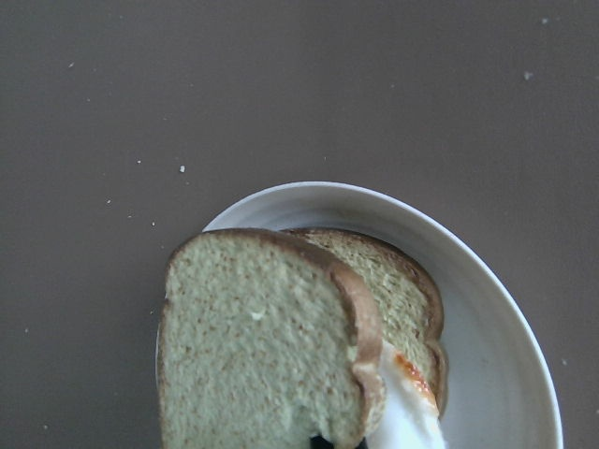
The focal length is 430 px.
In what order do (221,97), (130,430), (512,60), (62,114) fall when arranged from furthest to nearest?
(62,114) > (130,430) > (221,97) > (512,60)

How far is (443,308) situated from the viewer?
191 mm

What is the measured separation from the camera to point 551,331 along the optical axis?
6.94 inches

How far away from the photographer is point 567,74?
0.172 metres

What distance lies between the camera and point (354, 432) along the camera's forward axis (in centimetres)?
12.6

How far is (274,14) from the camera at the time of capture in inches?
9.42

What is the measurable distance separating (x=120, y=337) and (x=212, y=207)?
12.6 centimetres

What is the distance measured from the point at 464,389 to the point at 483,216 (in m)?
0.077

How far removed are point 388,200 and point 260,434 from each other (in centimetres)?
10.4

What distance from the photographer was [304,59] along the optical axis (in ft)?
0.755

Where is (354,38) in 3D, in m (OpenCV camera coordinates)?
(0.027, -0.092, 0.216)

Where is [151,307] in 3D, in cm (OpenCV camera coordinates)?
(-10.0, 5.7, 29.1)

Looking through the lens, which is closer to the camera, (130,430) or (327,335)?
(327,335)

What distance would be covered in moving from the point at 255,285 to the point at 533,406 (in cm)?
12.4

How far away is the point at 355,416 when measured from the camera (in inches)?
4.94

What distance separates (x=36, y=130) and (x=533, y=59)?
35.9 centimetres

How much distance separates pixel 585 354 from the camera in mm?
171

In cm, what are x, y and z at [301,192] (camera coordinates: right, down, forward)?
(0.1, -1.5, 20.8)

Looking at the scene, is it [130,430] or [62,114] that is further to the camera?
[62,114]

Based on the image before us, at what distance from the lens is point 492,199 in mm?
186

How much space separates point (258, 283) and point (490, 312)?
0.102m

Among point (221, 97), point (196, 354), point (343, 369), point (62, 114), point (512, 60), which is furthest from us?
point (62, 114)
